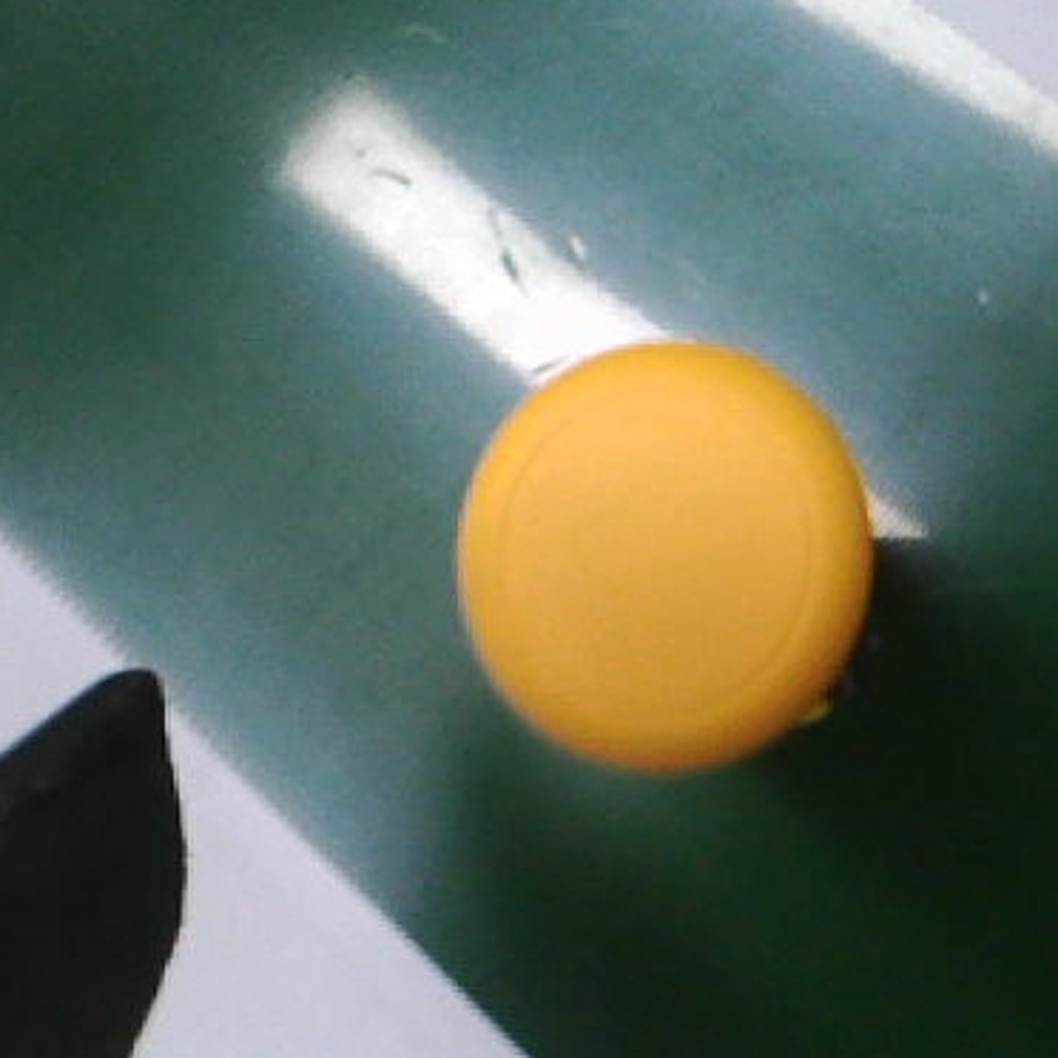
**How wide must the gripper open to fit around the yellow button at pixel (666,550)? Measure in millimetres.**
Something like 38 millimetres.

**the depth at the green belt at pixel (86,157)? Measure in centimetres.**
The camera is 22.2 centimetres from the green belt at pixel (86,157).

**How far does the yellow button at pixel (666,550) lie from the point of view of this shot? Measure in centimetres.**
About 12.3 centimetres.

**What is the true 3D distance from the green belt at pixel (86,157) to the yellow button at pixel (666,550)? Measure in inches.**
Somewhere around 5.6 inches.

